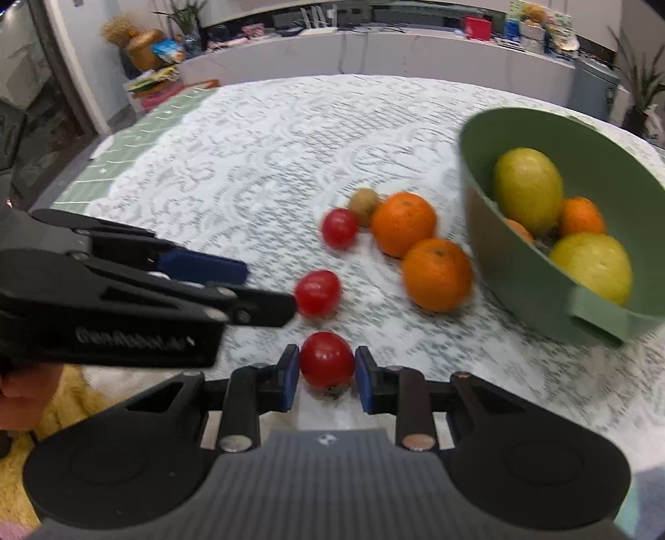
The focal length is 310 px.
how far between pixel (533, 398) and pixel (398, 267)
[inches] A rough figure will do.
5 inches
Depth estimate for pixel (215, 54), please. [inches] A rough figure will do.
59 inches
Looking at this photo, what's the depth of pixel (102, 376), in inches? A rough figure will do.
7 inches
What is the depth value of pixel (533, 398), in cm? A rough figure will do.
14 centimetres
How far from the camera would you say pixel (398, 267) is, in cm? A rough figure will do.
21 centimetres
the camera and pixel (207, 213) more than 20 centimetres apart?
yes
